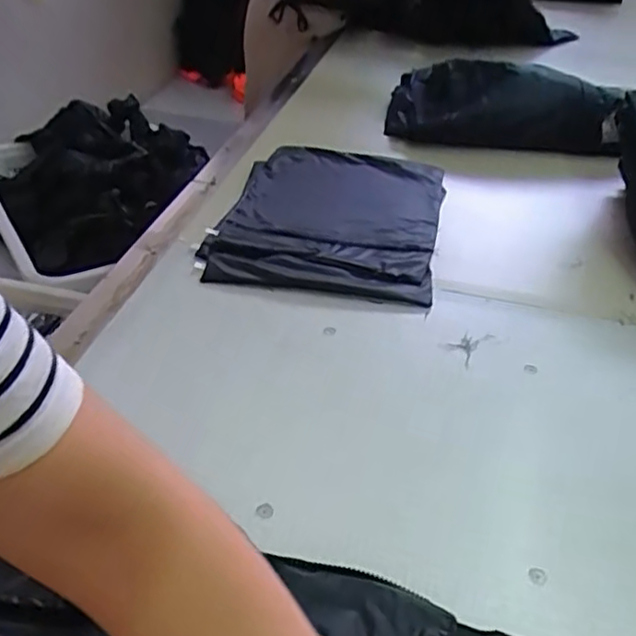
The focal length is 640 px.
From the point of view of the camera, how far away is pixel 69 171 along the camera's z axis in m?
1.77

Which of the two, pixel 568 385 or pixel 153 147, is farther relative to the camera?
pixel 153 147

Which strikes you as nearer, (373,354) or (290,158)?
(373,354)

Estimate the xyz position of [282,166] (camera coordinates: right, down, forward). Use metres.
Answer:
(-0.053, -0.228, 0.971)

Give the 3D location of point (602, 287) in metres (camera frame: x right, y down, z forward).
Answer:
(0.351, -0.038, 0.796)

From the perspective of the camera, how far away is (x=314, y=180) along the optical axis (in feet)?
3.18

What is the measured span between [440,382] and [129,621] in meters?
0.43

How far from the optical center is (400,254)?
2.708 ft

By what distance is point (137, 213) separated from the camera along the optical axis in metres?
1.63

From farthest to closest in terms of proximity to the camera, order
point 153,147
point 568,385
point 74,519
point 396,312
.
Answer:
point 153,147, point 396,312, point 568,385, point 74,519

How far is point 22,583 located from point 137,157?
62.20 inches

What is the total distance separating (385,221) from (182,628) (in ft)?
2.23

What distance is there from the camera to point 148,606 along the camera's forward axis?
29.0cm

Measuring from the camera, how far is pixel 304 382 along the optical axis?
2.215ft

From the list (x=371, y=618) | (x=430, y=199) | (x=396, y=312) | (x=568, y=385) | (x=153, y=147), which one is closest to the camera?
(x=371, y=618)

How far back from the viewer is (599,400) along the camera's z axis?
0.65 m

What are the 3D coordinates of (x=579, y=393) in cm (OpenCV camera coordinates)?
(26.6, 7.6, 65.5)

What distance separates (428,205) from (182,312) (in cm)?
38.9

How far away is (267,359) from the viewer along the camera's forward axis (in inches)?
27.39

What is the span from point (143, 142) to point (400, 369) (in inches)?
60.93

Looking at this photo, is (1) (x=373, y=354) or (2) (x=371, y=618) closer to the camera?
(2) (x=371, y=618)

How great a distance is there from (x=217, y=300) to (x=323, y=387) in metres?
0.17

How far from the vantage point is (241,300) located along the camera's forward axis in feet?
2.43
